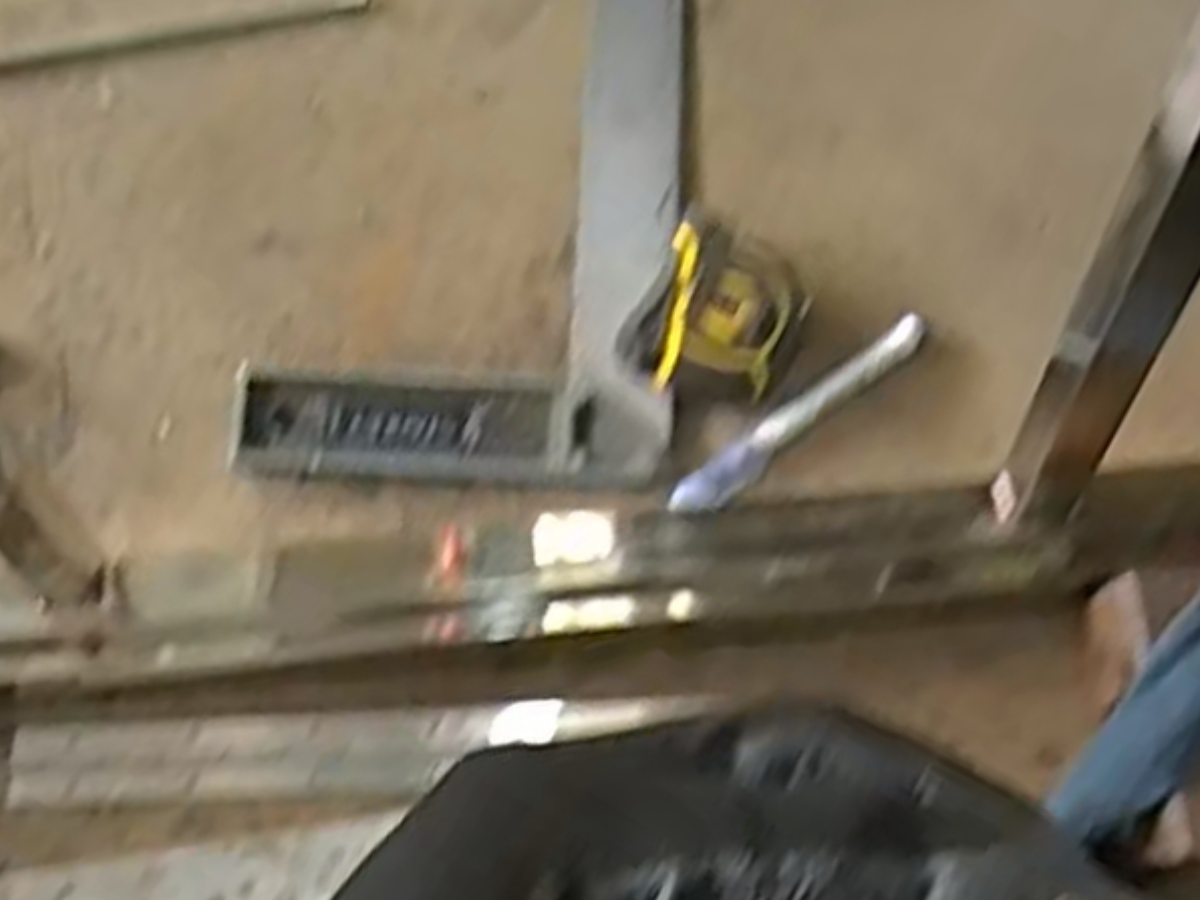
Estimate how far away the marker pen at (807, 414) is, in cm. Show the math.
Opposite edges: (673, 513), (925, 319)
Physical size parallel to the image plane ≈ 13.8 cm
Size in the image = sqrt((925 - 673)^2 + (513 - 319)^2) = 318 px
Focal length ≈ 1550 px
Depth = focal length * physical size / size in the image = 1550 * 13.8 / 318 = 67.3 cm
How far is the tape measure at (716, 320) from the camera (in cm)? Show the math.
Opposite edges: (760, 244), (679, 404)
Physical size parallel to the image plane ≈ 7.8 cm
Size in the image = sqrt((760 - 679)^2 + (404 - 244)^2) = 179 px
Depth = focal length * physical size / size in the image = 1550 * 7.8 / 179 = 67.5 cm
